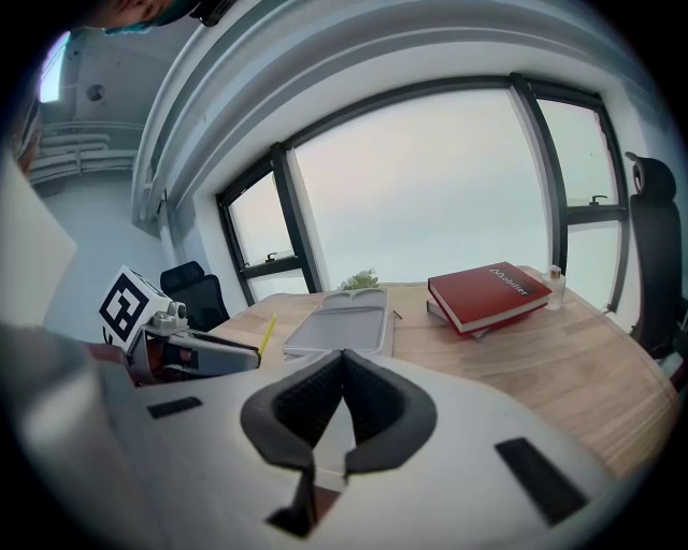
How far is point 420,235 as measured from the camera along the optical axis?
2.872 ft

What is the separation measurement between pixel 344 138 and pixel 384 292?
99.7 centimetres

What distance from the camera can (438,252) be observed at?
868mm

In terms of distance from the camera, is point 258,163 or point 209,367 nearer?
point 209,367

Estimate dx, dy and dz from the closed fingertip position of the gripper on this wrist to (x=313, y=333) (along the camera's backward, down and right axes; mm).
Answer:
(-215, 71, -58)

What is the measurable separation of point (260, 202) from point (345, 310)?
4.170 ft

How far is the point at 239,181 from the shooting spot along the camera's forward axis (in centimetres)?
115.8

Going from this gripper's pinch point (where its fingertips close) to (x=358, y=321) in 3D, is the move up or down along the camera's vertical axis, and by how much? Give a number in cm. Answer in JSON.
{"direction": "down", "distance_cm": 4.6}

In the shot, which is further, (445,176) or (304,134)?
(304,134)

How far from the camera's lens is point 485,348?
0.766 ft

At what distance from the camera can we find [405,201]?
84.5 centimetres

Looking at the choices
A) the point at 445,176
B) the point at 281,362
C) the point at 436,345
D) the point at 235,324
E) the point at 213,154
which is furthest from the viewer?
the point at 213,154

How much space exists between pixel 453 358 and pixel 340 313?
0.26 meters

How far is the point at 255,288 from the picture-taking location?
5.066 feet

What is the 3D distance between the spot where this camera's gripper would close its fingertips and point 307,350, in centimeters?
18.3

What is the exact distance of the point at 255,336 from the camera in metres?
0.51

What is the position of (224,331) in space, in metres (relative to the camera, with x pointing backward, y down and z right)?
(-0.605, 0.259, -0.539)

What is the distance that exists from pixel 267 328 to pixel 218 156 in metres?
1.25

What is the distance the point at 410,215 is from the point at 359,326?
785 mm

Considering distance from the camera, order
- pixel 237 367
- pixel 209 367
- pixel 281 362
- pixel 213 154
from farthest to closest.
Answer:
pixel 213 154, pixel 281 362, pixel 237 367, pixel 209 367

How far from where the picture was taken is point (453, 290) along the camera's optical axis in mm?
315

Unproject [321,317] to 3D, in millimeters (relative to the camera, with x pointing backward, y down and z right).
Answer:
(-381, 106, -55)

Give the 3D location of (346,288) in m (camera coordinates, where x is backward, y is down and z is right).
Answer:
(-0.630, 0.058, 0.007)

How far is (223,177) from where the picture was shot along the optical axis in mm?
1059

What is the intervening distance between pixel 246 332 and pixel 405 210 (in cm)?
99.1

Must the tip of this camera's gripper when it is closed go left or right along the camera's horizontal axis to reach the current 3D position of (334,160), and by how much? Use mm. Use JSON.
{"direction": "left", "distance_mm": 56}

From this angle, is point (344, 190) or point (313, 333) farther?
point (344, 190)
